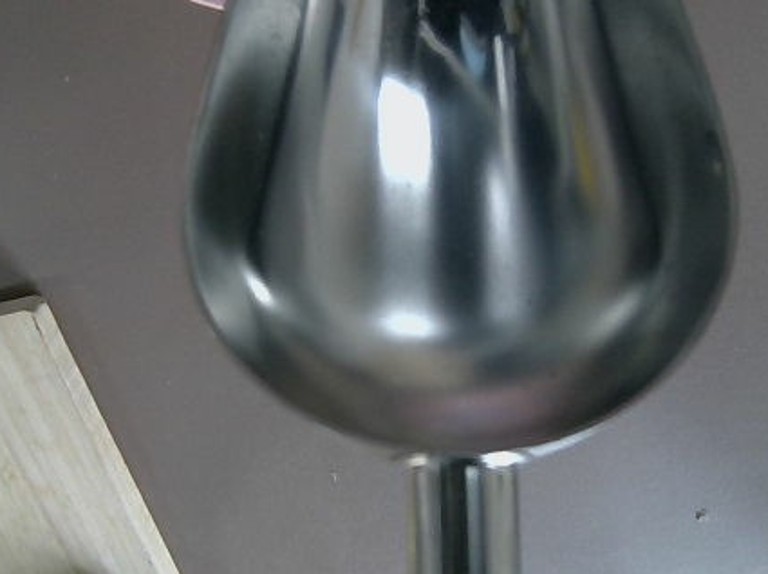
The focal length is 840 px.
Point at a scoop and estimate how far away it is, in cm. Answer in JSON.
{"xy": [461, 192], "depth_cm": 11.9}
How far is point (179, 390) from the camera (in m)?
0.378
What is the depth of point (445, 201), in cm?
11.9
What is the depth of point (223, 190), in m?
0.133
